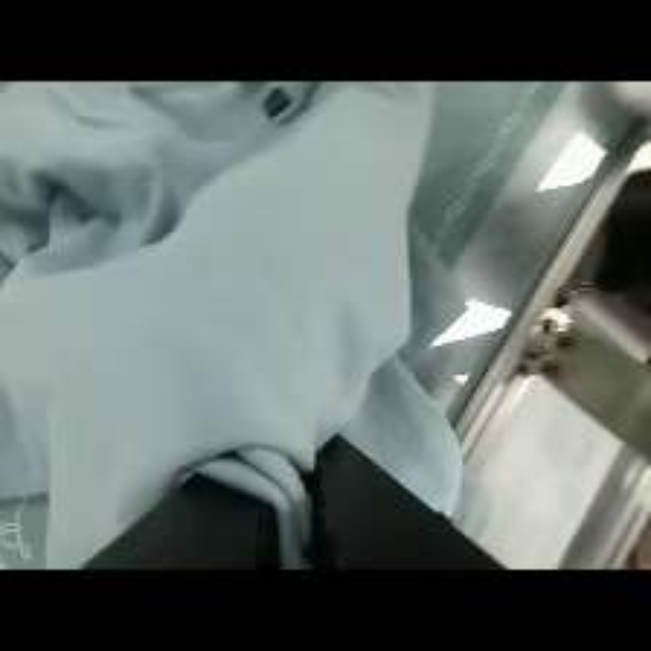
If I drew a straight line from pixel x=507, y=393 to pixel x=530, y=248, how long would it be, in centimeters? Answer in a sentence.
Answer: The Euclidean distance from pixel x=507, y=393 to pixel x=530, y=248 measures 9.3 centimeters.
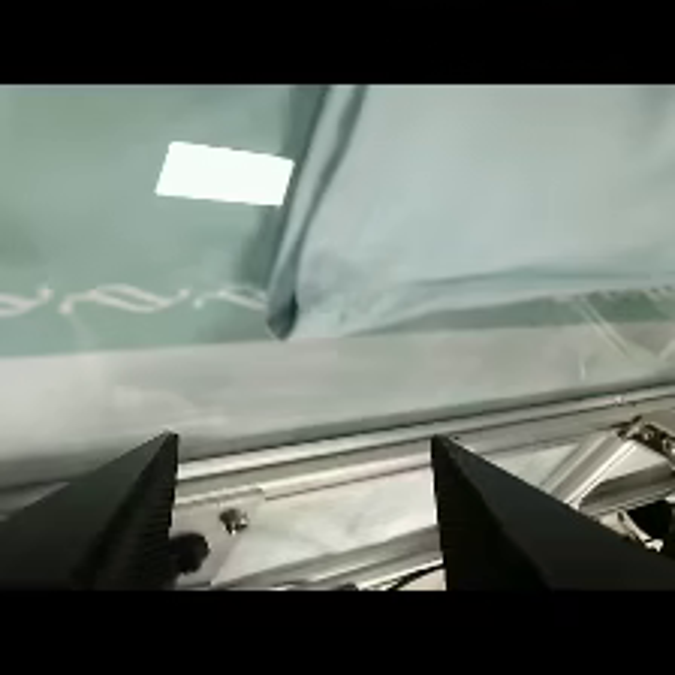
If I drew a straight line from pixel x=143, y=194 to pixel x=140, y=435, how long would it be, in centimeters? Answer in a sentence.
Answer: The Euclidean distance from pixel x=143, y=194 to pixel x=140, y=435 measures 9.5 centimeters.
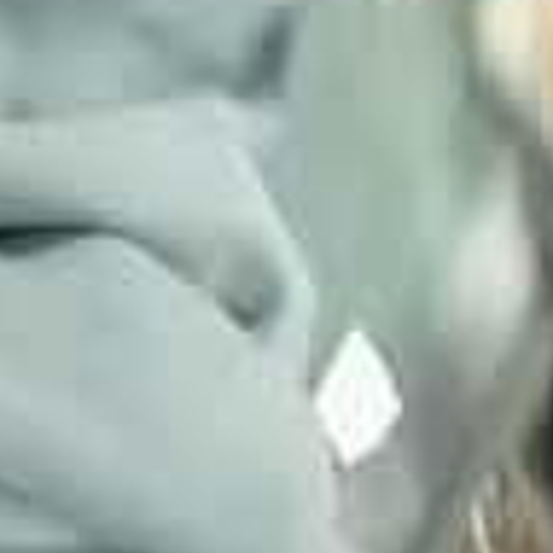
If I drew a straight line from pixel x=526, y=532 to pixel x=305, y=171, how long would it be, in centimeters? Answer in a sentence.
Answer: The Euclidean distance from pixel x=526, y=532 to pixel x=305, y=171 measures 17.9 centimeters.
